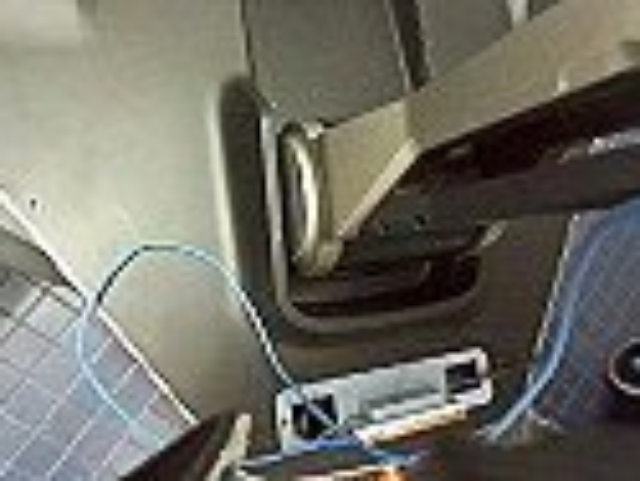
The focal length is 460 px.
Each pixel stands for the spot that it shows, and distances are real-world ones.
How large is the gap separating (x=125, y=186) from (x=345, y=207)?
0.580ft

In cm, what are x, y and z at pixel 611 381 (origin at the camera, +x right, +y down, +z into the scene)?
(64.8, 31.4, 104.2)

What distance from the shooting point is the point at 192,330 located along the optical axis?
359 millimetres

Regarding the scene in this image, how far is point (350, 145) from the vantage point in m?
0.299

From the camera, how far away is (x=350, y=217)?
307mm

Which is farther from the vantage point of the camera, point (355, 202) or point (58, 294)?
point (58, 294)

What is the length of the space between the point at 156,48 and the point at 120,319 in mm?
226

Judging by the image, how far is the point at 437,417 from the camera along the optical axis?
400 millimetres

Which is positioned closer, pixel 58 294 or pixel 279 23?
pixel 279 23

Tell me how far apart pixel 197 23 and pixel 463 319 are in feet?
1.220

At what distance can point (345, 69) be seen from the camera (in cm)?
48.2

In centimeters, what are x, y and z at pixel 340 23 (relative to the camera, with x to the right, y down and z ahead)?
(2.1, -23.1, 49.3)

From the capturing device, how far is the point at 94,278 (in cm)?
33.6

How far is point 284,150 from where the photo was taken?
0.359m

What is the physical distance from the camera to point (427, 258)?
390mm

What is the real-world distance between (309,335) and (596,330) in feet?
2.984

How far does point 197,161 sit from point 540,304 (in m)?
0.384

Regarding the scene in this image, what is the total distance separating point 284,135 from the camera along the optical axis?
360 millimetres

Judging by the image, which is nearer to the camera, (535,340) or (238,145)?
(238,145)

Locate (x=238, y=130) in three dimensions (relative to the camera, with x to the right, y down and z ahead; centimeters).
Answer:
(-6.8, -9.1, 37.8)

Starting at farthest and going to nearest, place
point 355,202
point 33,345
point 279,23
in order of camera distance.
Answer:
point 33,345, point 279,23, point 355,202

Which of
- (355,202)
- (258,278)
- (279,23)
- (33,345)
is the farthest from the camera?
(33,345)

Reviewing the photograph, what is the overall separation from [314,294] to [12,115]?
0.289 m
